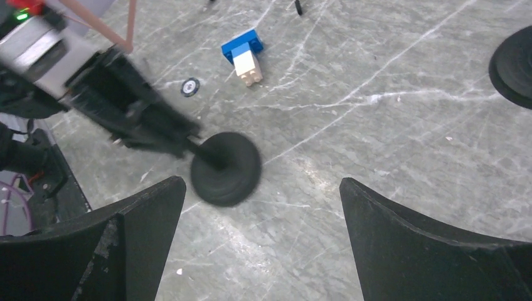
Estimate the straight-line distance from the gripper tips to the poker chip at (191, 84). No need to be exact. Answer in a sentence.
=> Measured at the fingertips, my distance to the poker chip at (191, 84) is 405 millimeters.
